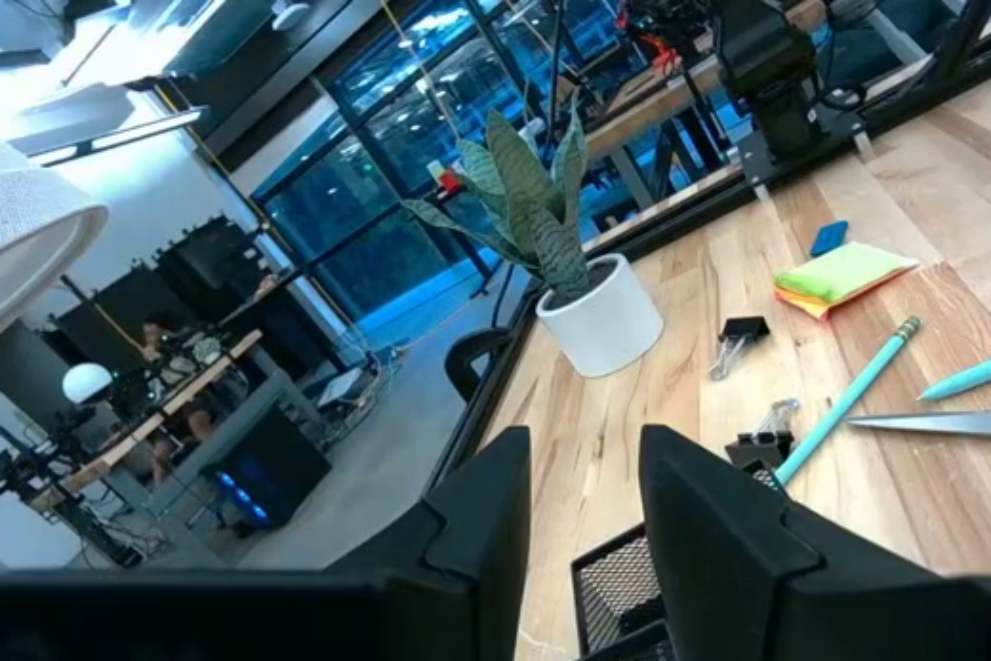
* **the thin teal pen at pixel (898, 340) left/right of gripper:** right
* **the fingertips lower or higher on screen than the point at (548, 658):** higher
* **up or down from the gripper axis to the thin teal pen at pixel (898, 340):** down
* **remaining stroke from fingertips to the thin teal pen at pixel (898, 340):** 9.8 in
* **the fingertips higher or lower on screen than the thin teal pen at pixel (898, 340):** lower
